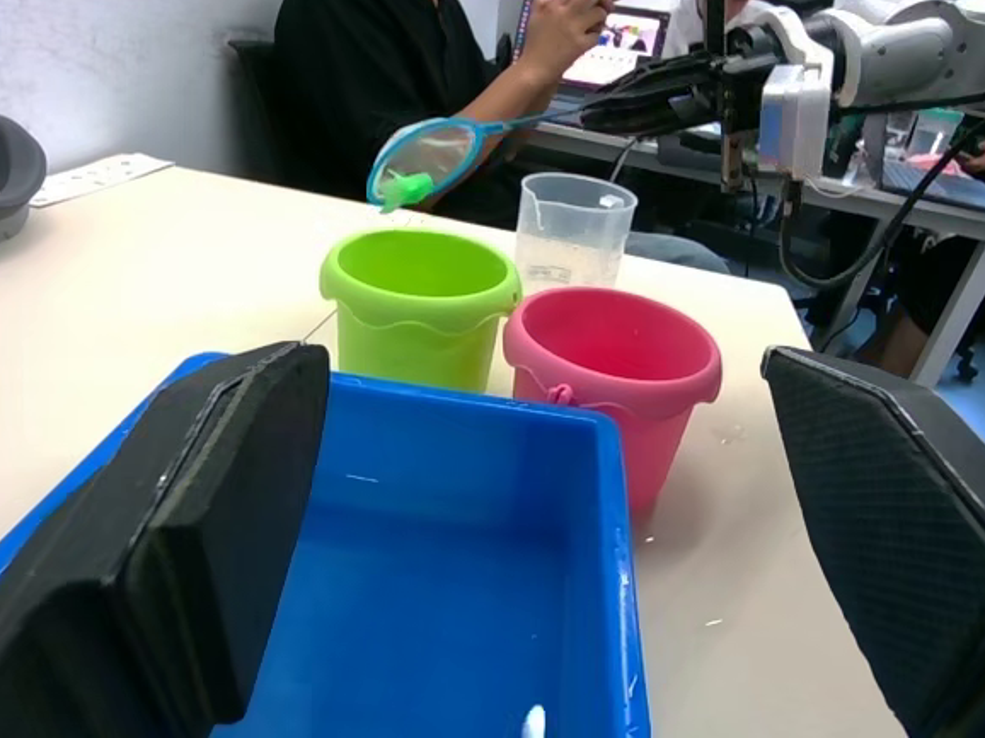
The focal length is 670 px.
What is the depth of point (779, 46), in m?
0.330
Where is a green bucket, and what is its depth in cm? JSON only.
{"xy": [449, 304], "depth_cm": 34.5}
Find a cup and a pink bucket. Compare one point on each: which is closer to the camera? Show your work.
Cup: pixel (573, 217), depth ≈ 45.7 cm
Pink bucket: pixel (622, 355), depth ≈ 38.8 cm
Comparison: 38.8 < 45.7
Closer: pink bucket
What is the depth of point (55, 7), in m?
0.661
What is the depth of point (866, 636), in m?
0.075
